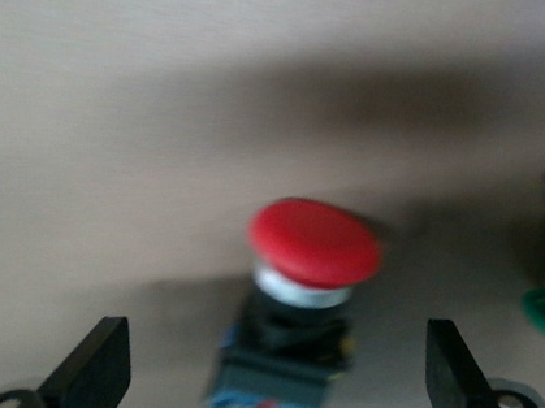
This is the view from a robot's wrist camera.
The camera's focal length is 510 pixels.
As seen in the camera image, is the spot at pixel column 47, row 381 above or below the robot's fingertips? below
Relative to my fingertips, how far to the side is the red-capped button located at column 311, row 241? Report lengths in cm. 1.0 right
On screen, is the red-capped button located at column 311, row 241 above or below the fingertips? above
